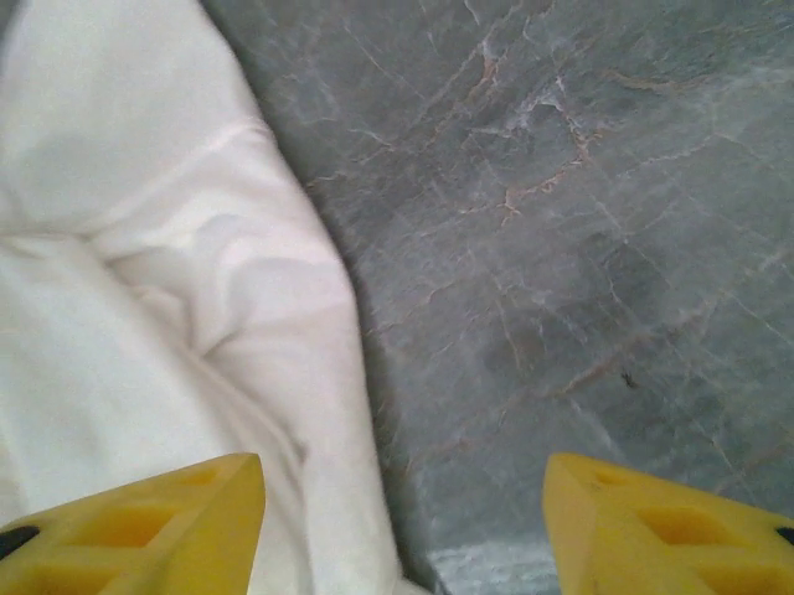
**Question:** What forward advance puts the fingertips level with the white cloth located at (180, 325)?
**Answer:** approximately 0.128 metres

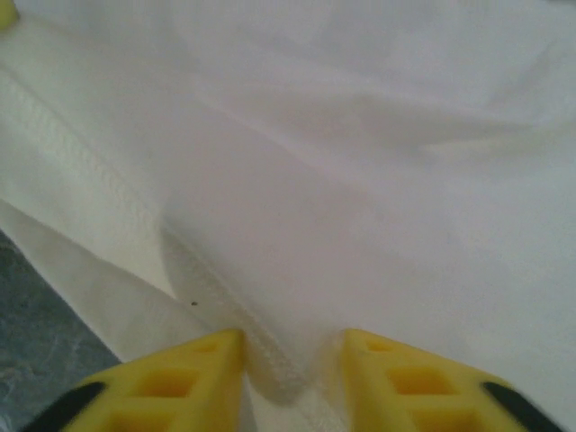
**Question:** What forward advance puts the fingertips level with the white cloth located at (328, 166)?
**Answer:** approximately 0.077 metres

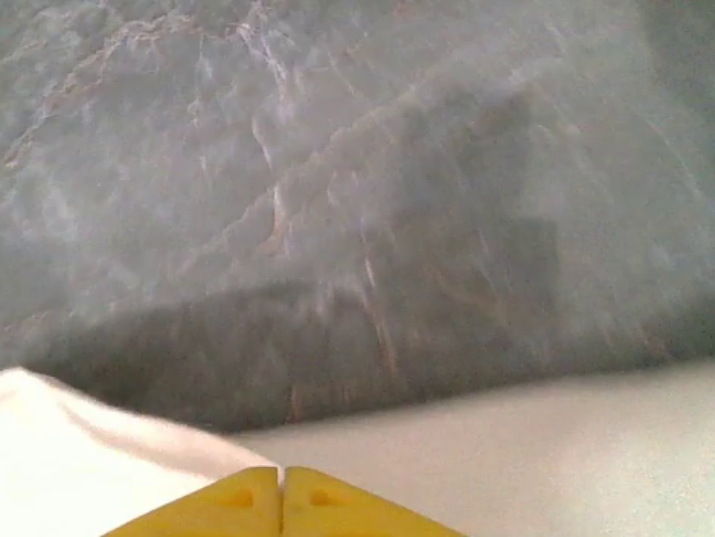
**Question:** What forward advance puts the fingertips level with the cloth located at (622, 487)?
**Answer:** approximately 0.031 metres

